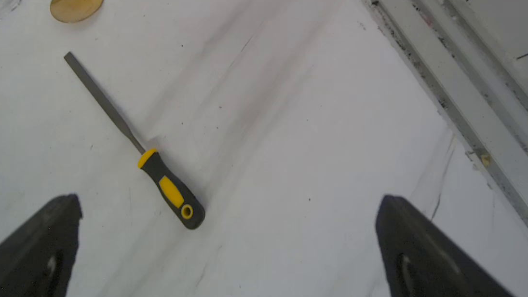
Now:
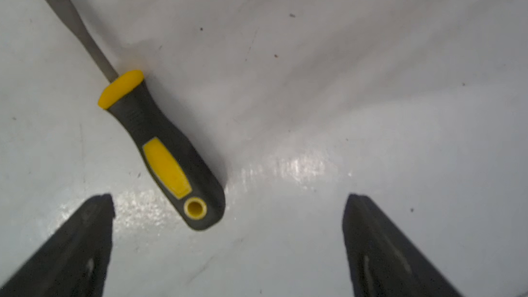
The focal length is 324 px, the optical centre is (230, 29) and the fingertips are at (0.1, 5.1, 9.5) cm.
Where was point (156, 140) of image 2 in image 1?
[165, 177]
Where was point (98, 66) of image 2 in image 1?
[138, 150]
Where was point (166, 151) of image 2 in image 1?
[170, 181]
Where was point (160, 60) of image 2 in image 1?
[165, 143]
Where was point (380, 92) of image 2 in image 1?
[269, 135]
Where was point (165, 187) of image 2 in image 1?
[171, 202]
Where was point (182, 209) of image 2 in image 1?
[180, 214]
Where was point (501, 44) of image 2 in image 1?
[314, 97]
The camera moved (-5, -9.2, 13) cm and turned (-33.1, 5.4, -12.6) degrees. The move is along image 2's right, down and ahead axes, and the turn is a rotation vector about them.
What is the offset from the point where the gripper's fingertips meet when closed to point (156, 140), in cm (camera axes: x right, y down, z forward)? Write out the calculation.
Same point in image 1: (165, 177)
Lens distortion: small
With the camera's turn undone = (165, 177) rotated by (33.1, -5.4, 12.6) degrees = (128, -37)
Shift in y = -37 - 140 = -177 px
Pixels from centre = -37 - 29 = -66 px
Depth = (focal length * move down - pixels from centre * move ahead) / shift = (324 * (-9.2) - (-66) * 13) / (-177) = (-2980.8 - (-858)) / (-177) = -2122.8 / (-177) = 12.0 cm
Right of the camera ~ -2.7 cm
Down from the camera ~ 3.8 cm
Offset = (right, down, depth) - fingertips = (-2.7, 3.8, 12.0) - (0.1, 5.1, 9.5) = (-2.8, -1.3, 2.5) cm
Between the fingers? no
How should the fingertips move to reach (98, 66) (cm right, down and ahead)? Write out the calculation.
Same point in image 1: (138, 150)
Lens distortion: small, but non-square pixels can throw off triangulation
Estimated depth ~ 12.0 cm
Right of the camera = (x - centre x) * depth / focal length = (98 - 230) * 12.0 / 324 = -4.9 cm
Down from the camera = (y - centre y) * depth / focal length = (66 - 29) * 12.0 / 324 = 1.4 cm
Offset = (right, down, depth) - fingertips = (-4.9, 1.4, 12.0) - (0.1, 5.1, 9.5) = (-5.0, -3.7, 2.5) cm
Between the fingers? no
